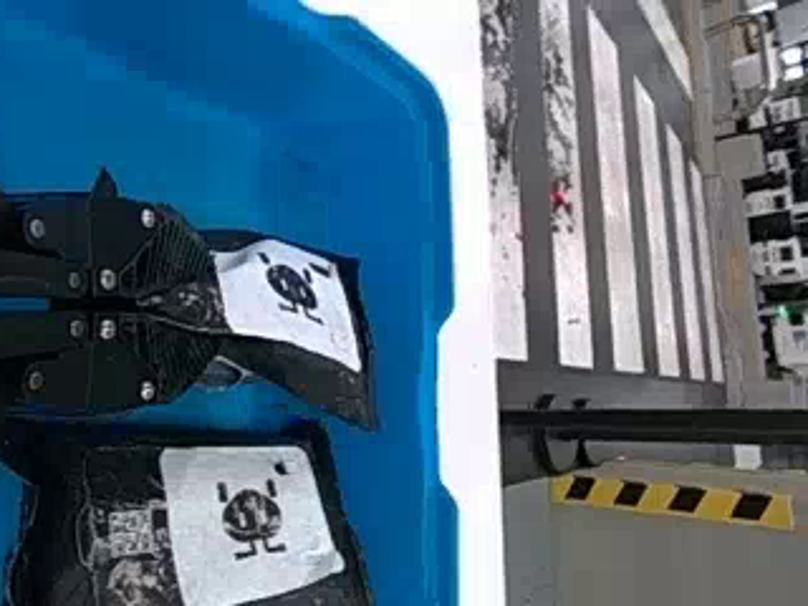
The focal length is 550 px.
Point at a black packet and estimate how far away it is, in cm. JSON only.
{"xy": [94, 559], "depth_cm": 15.7}
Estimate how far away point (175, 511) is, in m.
0.182
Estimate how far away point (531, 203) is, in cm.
238.2
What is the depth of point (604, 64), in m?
3.444
